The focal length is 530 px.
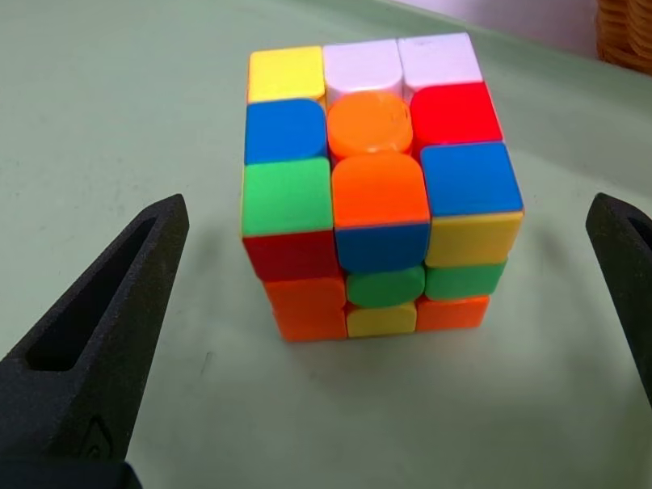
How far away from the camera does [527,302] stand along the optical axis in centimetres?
15.1

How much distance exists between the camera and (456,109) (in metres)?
0.114

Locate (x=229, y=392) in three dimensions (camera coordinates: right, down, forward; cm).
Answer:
(-2.6, 4.0, 14.4)

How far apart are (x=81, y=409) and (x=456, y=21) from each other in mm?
191

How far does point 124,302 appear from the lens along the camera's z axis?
3.44 inches

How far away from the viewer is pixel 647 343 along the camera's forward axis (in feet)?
0.306

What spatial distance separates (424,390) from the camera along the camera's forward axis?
0.459 ft

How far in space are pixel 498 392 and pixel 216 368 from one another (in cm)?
7.7

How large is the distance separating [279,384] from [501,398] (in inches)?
2.32

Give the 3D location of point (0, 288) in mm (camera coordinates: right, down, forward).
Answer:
(-102, 14, 167)

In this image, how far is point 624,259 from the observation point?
4.02 inches

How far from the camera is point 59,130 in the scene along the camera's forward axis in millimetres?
203

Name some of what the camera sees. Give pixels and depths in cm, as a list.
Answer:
- cube (377,183): 10.5 cm

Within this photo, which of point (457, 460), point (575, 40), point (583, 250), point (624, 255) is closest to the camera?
point (624, 255)

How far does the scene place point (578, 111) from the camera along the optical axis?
187mm

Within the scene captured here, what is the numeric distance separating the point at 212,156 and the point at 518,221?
122mm

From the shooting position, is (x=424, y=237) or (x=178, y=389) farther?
(x=178, y=389)

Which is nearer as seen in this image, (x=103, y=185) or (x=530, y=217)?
(x=530, y=217)
